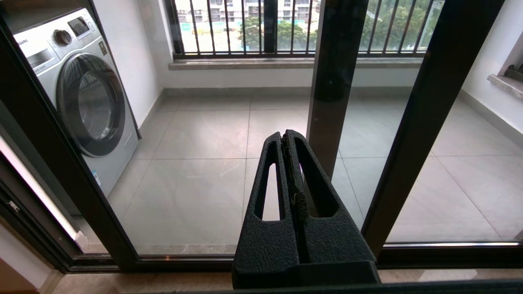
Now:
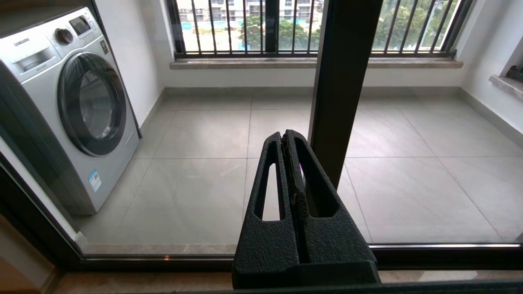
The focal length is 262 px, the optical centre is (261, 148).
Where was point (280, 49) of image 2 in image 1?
[279, 49]
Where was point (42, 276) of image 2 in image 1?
[41, 277]
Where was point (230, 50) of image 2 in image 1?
[229, 51]
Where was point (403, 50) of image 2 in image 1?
[402, 50]
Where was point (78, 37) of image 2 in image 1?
[77, 38]
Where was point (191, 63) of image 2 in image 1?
[190, 64]
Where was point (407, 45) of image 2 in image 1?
[406, 45]
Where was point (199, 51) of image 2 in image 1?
[198, 52]
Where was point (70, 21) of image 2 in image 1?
[69, 22]
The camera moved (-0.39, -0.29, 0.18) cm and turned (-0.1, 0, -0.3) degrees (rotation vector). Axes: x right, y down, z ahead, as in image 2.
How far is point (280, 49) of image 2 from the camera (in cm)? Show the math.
In image 1: (279, 49)
Lens distortion: small
Without the rotation = (279, 49) rotated by (0.1, 0, 0.3) degrees = (280, 49)
Shift in x = 280 - 280 = 0 px, too small to triangulate
Depth ≈ 234.1 cm
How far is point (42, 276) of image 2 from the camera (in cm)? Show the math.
In image 1: (41, 277)
Lens distortion: small
Without the rotation = (41, 277) rotated by (0.1, 0, 0.3) degrees = (41, 275)
Shift in x = 41 - 42 = -1 px, too small to triangulate
Depth ≈ 97.3 cm
